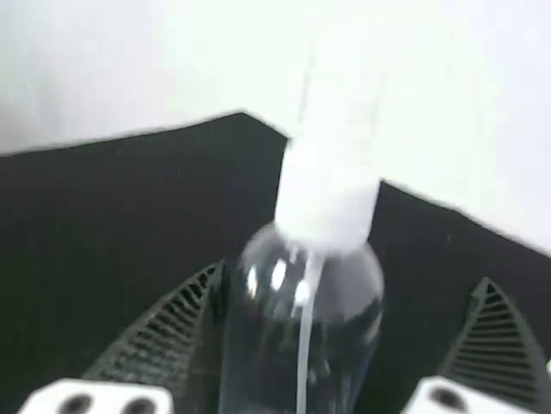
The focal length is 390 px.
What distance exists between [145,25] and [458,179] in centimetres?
43.5

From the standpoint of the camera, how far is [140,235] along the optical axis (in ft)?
0.920

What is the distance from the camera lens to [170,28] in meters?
0.501

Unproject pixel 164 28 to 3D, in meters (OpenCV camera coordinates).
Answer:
(-0.137, -0.224, 0.506)

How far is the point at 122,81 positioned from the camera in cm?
60.8

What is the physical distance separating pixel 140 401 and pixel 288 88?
0.403m

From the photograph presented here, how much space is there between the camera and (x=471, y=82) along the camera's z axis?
12.95 inches

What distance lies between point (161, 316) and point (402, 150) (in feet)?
1.112

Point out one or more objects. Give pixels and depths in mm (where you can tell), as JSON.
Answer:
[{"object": "capped bottle", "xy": [301, 320]}, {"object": "white wall", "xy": [130, 60], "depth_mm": 577}]

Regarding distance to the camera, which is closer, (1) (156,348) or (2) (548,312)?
(1) (156,348)

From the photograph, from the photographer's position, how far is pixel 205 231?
289 mm

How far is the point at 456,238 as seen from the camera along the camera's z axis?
0.294 m

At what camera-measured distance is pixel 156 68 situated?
1.816 feet

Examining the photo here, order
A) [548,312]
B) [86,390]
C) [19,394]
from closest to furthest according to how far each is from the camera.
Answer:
[86,390], [19,394], [548,312]

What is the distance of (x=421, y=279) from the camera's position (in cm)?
25.3

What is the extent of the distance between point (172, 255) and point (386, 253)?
14.8 cm

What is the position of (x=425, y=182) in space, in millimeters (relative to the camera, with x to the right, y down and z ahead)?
(149, -19, 377)

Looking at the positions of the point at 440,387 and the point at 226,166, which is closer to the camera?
the point at 440,387
